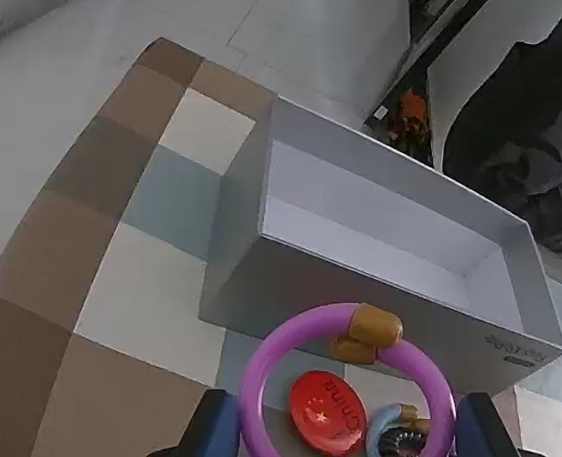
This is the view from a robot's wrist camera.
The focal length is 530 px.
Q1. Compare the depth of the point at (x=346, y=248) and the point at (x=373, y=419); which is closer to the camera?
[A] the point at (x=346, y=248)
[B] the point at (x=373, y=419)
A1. B

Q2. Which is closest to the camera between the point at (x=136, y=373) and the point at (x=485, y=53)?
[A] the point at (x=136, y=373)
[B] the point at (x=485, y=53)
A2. A

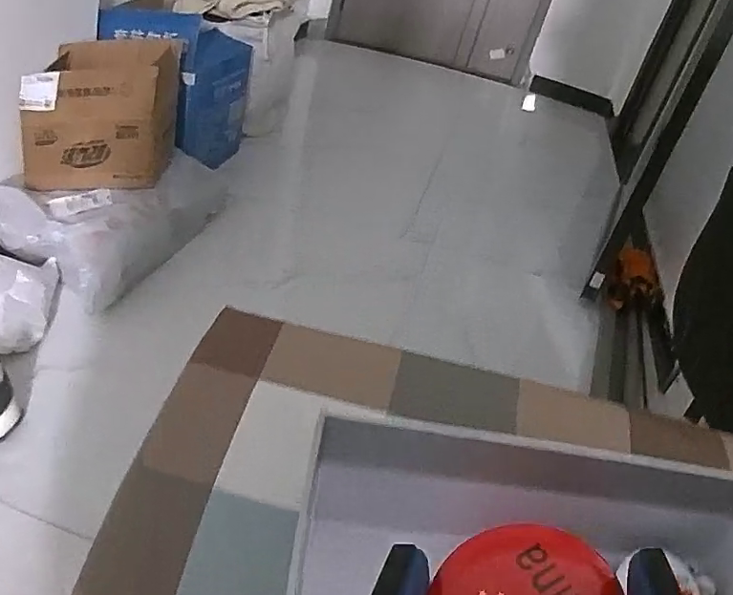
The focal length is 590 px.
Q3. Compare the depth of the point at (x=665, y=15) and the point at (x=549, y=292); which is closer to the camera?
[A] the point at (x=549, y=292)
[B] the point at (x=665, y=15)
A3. A

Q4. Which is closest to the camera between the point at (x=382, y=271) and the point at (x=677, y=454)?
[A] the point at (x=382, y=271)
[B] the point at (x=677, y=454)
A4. B

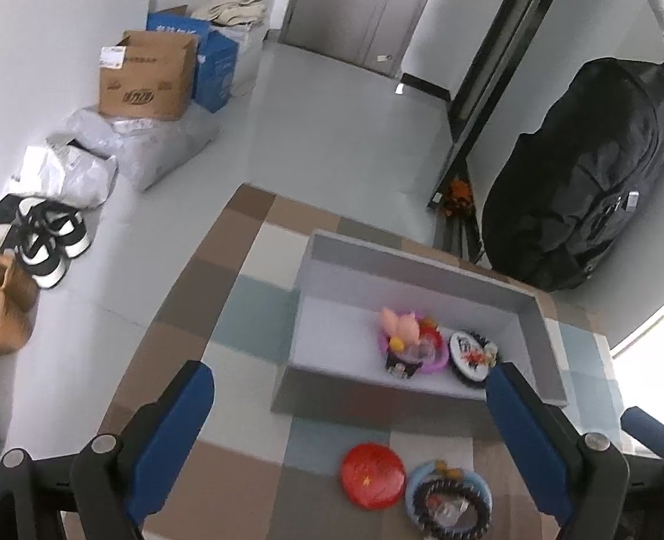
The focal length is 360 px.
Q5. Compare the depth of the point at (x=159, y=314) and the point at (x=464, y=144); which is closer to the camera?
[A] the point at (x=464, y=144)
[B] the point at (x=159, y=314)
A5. B

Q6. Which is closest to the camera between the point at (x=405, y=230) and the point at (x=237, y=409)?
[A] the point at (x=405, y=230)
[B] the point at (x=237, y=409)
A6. B

